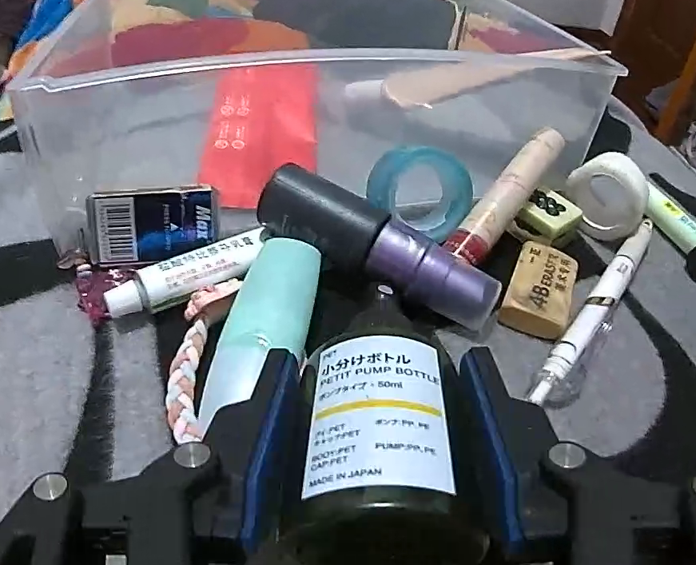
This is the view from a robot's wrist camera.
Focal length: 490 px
distance camera the spot at [180, 165]
a. 10.6 centimeters b. 16.7 centimeters c. 26.3 centimeters d. 41.5 centimeters
b
Need to know if the spot at [313, 103] is further from the camera than the spot at [403, 21].
a. Yes b. No
b
Depth-wise, which is further back, the spot at [204, 192] or the spot at [477, 383]?
a. the spot at [204, 192] b. the spot at [477, 383]
a
If I'm looking through this camera, how far away is the spot at [439, 558]?
a. 8.5 centimeters b. 3.2 centimeters c. 13.9 centimeters d. 5.2 centimeters
a
Checking: how far is the spot at [342, 193] from my camera right now?
a. 54.5 centimeters b. 30.1 centimeters c. 16.6 centimeters
c
